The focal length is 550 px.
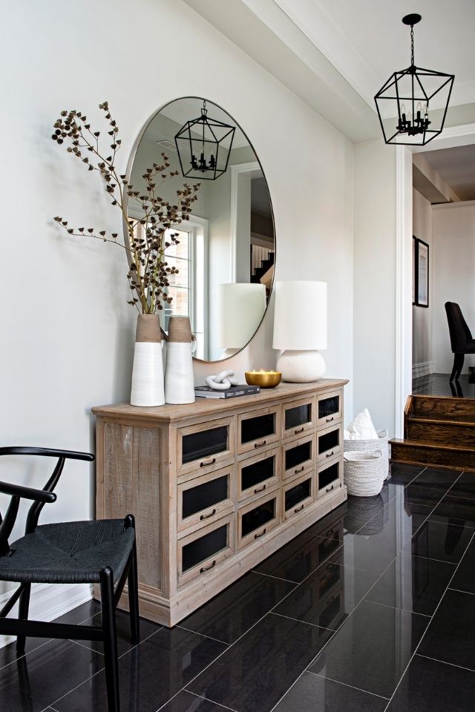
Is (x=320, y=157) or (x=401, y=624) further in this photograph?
(x=320, y=157)

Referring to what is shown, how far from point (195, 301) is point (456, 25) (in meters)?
2.60

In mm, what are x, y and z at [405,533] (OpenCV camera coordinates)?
(935, 988, 3084)

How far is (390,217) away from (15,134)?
3.57m

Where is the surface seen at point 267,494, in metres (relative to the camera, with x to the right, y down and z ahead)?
(0.15, 0.69, 2.77)

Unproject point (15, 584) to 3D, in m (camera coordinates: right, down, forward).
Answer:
(-0.81, 0.83, 2.03)

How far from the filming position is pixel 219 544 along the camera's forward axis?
2.41 meters

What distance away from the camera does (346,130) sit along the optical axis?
15.2ft

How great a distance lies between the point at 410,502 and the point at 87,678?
8.16ft

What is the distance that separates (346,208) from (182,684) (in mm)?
4073

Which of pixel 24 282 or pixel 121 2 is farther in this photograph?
pixel 121 2

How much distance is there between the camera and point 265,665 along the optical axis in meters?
1.86

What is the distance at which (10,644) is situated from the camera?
1.96m

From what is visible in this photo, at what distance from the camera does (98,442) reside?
7.55 feet

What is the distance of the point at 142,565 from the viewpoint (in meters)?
2.19

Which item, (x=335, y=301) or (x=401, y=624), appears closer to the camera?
(x=401, y=624)

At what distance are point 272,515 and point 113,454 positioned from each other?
0.99m

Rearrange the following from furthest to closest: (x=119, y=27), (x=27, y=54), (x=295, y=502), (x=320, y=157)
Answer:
(x=320, y=157), (x=295, y=502), (x=119, y=27), (x=27, y=54)

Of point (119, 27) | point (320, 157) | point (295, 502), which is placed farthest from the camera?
point (320, 157)

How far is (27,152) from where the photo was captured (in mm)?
2051

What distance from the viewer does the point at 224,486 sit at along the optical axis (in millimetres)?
2439

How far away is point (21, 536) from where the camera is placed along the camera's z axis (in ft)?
6.70

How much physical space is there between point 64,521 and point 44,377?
0.59 meters
